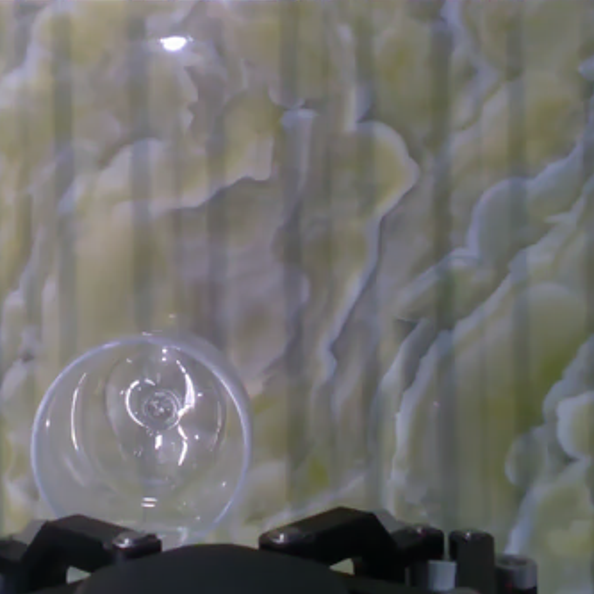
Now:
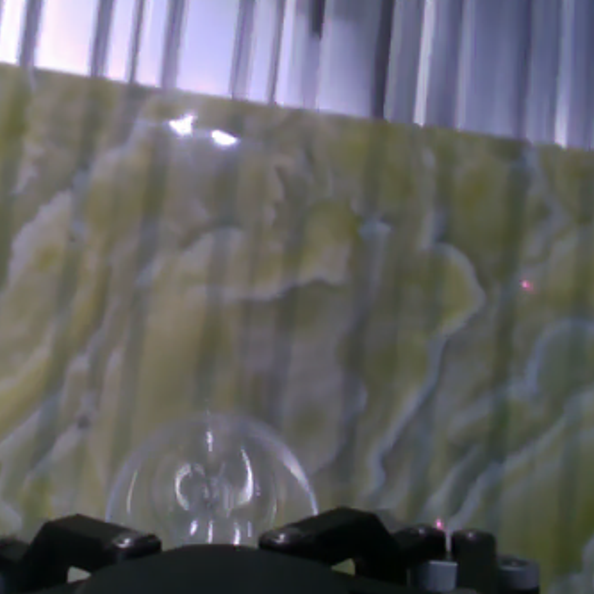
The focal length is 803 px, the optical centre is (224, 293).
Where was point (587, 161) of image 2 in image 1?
[511, 9]
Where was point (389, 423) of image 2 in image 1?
[335, 312]
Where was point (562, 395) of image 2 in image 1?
[507, 257]
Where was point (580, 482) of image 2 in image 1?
[534, 341]
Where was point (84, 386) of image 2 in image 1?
[22, 321]
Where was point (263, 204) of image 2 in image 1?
[176, 107]
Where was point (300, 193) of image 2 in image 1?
[213, 90]
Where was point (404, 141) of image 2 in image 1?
[317, 19]
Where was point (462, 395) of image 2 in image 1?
[406, 272]
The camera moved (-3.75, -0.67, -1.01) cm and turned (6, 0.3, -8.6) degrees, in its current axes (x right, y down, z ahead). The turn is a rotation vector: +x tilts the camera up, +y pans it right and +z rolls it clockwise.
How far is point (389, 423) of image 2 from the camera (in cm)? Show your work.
In image 1: (335, 312)
Lens distortion: small
Corrected for the turn = (335, 312) rotated by (-6, -0.3, 8.6) degrees = (321, 413)
Disparity in x = 321 − 389 = -68 px
Pixels from centre = 321 − 224 = 97 px
Depth = (focal length × move right − pixels from centre × move ahead) ÷ disparity = (803 × (-3.75) − 97 × (-1.01)) ÷ (-68) = (-3011.25 − (-97.97)) ÷ (-68) = -2913.28 ÷ (-68) = 42.8 cm
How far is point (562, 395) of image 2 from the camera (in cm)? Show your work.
In image 1: (507, 257)
Lens distortion: small
Corrected for the turn = (507, 257) rotated by (-6, -0.3, 8.6) degrees = (499, 383)
Disparity in x = 499 − 562 = -63 px
Pixels from centre = 499 − 224 = 275 px
Depth = (focal length × move right − pixels from centre × move ahead) ÷ disparity = (803 × (-3.75) − 275 × (-1.01)) ÷ (-63) = (-3011.25 − (-277.75)) ÷ (-63) = -2733.5 ÷ (-63) = 43.4 cm
